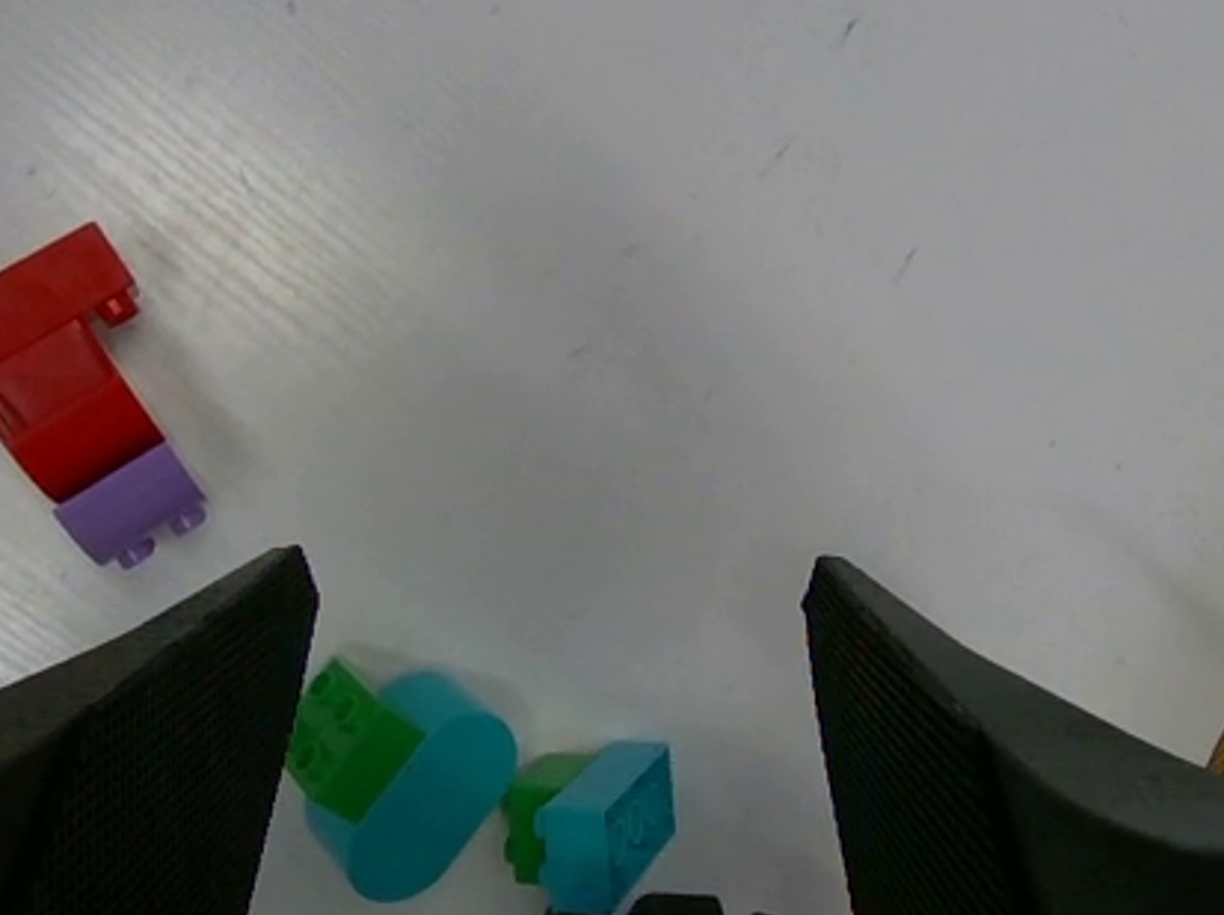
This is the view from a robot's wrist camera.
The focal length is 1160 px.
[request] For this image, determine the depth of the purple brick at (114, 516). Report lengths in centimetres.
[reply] The purple brick at (114, 516) appears at a camera distance of 28.9 cm.
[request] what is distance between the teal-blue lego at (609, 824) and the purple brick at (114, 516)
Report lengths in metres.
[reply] Going straight from the teal-blue lego at (609, 824) to the purple brick at (114, 516) covers 0.165 m.
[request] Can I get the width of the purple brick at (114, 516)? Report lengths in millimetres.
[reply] The purple brick at (114, 516) has a width of 31 mm.
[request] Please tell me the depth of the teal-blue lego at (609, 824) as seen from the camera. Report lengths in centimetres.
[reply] The camera sees the teal-blue lego at (609, 824) at a depth of 34.3 cm.
